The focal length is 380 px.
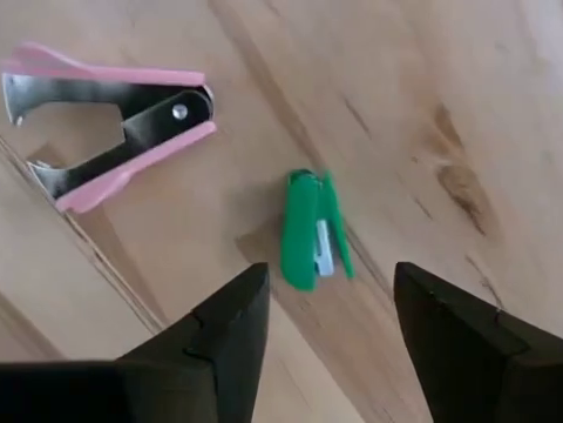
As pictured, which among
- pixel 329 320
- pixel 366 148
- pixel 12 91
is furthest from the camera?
pixel 329 320

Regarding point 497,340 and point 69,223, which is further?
point 69,223

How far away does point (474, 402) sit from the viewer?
6.6cm

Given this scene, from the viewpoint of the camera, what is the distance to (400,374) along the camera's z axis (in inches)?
6.22

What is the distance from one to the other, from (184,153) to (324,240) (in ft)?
0.184

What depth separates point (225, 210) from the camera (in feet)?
0.453

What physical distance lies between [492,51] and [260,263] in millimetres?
99

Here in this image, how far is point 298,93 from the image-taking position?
0.408 ft

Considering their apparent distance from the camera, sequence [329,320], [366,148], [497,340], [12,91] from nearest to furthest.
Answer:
[497,340], [12,91], [366,148], [329,320]

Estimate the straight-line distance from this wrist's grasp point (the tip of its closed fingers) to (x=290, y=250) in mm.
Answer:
21

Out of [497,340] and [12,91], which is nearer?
[497,340]

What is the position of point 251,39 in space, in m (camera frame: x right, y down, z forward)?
(-0.009, -0.054, 0.120)

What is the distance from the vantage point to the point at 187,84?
0.115 meters

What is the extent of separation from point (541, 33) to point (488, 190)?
53 mm

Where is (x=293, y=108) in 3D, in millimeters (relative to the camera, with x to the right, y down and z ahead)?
(4, -34, 126)

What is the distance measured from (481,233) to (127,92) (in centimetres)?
12.9

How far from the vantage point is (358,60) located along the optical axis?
120 millimetres

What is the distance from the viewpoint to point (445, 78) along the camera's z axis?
0.395ft

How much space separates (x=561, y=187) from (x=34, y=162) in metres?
0.187

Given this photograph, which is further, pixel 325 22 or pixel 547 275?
pixel 547 275

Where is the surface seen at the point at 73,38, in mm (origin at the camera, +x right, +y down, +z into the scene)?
(-65, -55, 122)

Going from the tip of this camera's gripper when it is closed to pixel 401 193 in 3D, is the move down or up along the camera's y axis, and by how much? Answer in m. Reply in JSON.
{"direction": "up", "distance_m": 0.025}

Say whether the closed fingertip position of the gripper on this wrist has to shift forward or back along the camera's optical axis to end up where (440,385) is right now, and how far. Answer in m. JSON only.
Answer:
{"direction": "back", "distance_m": 0.030}

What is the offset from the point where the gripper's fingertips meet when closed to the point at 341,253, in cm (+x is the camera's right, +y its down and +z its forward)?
(0.5, -0.4, 2.8)

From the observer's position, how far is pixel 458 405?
72 millimetres

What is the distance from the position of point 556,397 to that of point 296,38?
11.1cm

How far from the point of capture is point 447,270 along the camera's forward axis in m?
0.142
